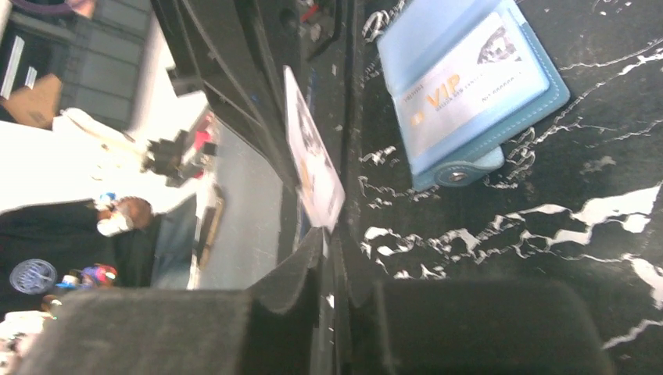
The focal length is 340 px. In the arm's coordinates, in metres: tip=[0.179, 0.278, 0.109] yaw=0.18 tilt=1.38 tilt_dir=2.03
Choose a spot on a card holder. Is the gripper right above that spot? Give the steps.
Card holder: at (475, 83)
Where the gripper would land: (462, 255)
Offset right in the picture ~ 0.034 m
Offset up in the picture ~ 0.097 m
Picture right, in the arm's axes = (cos(yaw), sin(yaw)) = (cos(0.18), sin(0.18)) = (0.984, 0.179)
Picture up, in the arm's axes = (-sin(yaw), cos(yaw)) = (-0.179, 0.984)
Move = offset right * picture right + offset up * picture up = 0.034 * (0.984, 0.179) + 0.097 * (-0.179, 0.984) = (0.016, 0.102) m
New position = tip + move = (0.179, 0.278) + (0.016, 0.102) = (0.195, 0.380) m
Length of the move = sqrt(0.016**2 + 0.102**2) = 0.103 m
Lined up (within 0.02 m)? 0.103 >= 0.02, so no
